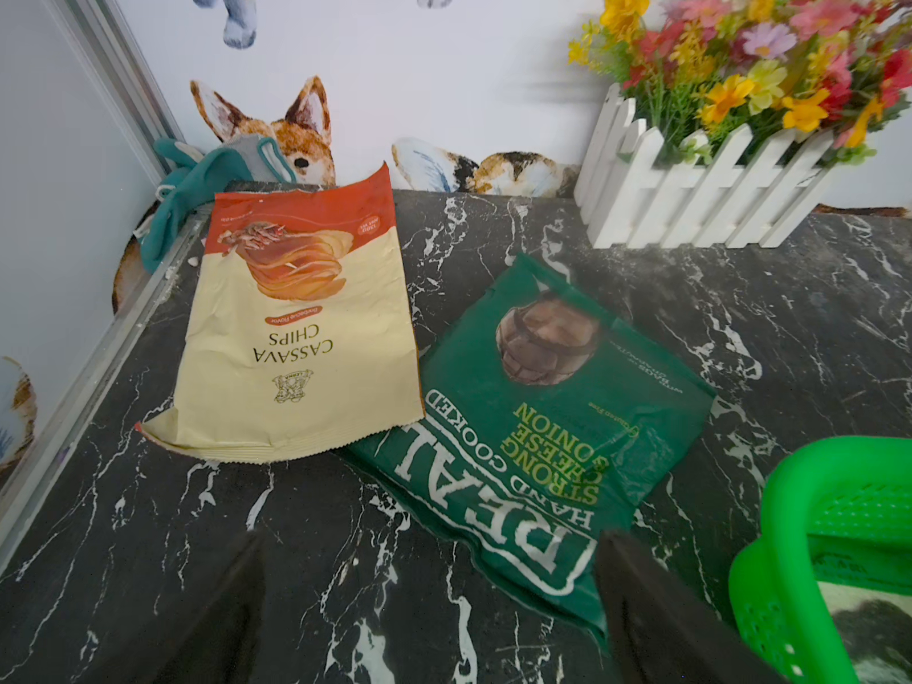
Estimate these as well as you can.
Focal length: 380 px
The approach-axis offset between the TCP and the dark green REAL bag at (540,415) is one hundred fifty-two millimetres.
